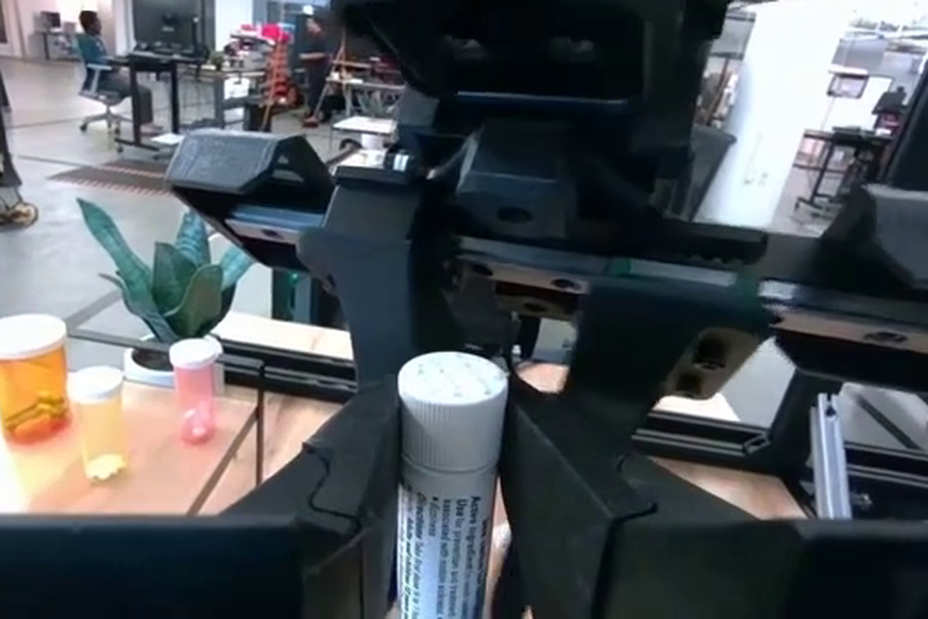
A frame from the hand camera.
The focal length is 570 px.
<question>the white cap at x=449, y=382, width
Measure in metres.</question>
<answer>Maybe 0.016 metres.</answer>
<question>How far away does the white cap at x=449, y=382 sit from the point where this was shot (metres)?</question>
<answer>I'd say 0.090 metres.</answer>
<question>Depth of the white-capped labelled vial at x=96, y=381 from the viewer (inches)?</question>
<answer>Roughly 12.2 inches.</answer>
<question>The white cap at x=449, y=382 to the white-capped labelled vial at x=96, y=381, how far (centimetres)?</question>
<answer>I get 28.2 centimetres.</answer>
